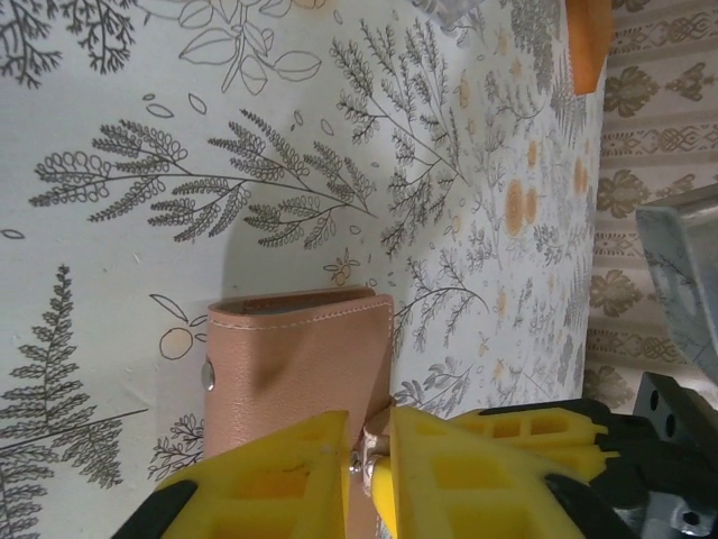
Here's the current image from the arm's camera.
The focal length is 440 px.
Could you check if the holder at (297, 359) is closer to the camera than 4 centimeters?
Nope.
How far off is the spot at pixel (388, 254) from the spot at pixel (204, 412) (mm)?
About 96 millimeters.
